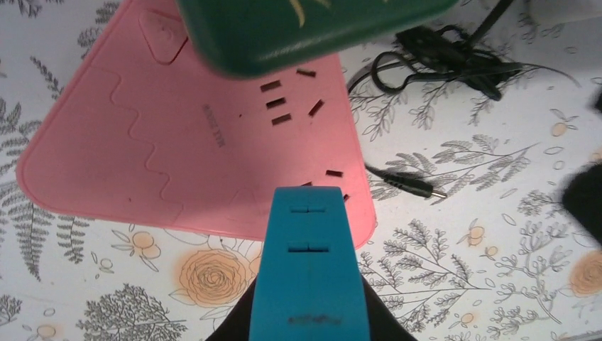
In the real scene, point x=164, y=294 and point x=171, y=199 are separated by 91 mm, point to point.
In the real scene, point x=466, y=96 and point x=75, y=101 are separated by 168 mm, point to point.
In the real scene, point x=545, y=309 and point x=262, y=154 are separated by 243 mm, point to point.
